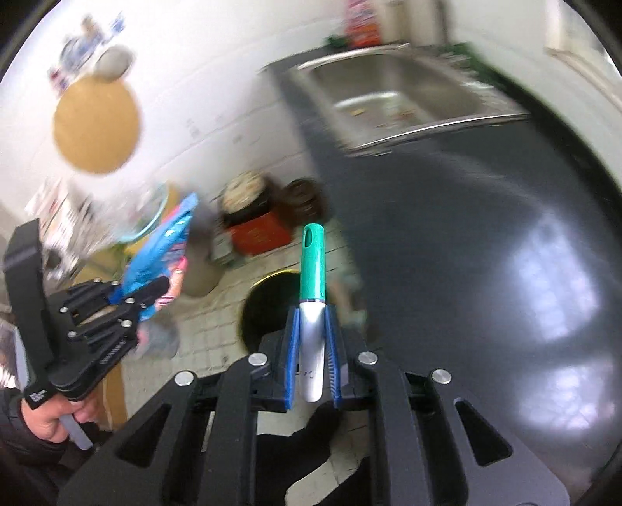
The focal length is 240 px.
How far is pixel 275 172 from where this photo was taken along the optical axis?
1124mm

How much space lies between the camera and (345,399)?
6.4 cm

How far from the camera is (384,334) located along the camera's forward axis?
200mm

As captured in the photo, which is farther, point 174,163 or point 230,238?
point 230,238

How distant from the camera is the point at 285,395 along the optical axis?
65mm

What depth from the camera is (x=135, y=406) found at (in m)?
0.987

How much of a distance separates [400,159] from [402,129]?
5.9cm

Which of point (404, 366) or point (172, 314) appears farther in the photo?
point (172, 314)

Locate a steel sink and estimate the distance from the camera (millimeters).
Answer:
[393,101], 600 millimeters

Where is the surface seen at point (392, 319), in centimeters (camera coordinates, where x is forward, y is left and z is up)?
(20.3, -7.3, -5.8)

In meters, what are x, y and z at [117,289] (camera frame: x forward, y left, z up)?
(0.158, 0.174, -0.030)

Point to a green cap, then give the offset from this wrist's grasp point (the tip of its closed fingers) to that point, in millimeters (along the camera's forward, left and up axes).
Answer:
[313,273], offset (-2, 1, 27)

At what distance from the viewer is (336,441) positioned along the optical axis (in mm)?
725

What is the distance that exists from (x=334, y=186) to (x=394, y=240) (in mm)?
105

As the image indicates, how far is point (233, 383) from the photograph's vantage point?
0.064 meters

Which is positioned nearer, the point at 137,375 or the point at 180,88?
the point at 180,88

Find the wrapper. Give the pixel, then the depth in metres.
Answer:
[159,249], 0.155 metres

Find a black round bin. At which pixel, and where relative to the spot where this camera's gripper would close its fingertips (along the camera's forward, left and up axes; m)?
(268,308), offset (0.500, 0.120, -0.106)

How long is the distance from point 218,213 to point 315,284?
4.114 ft

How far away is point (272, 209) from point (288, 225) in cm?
16.5

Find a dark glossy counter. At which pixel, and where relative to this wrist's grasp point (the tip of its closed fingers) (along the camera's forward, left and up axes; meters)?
(467, 241), offset (0.083, -0.161, 0.051)

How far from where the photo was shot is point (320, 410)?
29.98 inches
